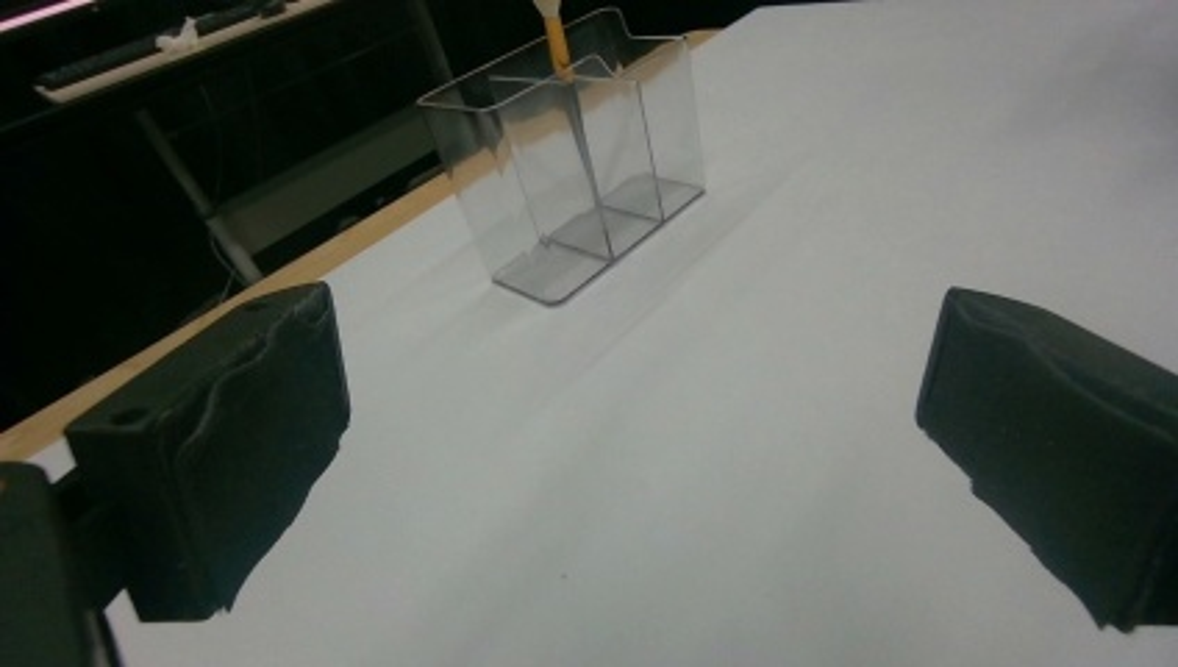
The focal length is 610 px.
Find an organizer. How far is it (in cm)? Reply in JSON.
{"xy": [565, 145], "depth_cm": 27.0}
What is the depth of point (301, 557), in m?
0.217
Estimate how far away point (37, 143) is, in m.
0.812
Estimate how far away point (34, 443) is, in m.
0.343
